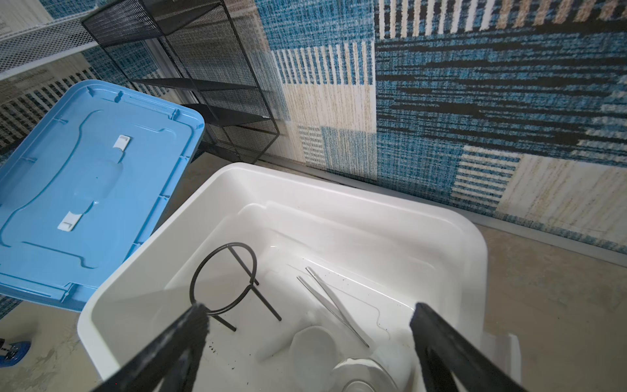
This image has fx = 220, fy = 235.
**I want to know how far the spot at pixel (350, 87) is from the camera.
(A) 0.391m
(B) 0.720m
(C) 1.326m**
A

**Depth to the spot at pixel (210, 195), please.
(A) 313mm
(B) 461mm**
A

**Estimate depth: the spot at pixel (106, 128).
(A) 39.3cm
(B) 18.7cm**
A

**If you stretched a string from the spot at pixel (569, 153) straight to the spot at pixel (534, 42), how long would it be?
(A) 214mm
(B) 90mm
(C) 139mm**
C

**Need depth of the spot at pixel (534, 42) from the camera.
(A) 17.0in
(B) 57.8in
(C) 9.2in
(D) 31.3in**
C

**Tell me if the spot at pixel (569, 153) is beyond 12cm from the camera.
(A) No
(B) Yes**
B

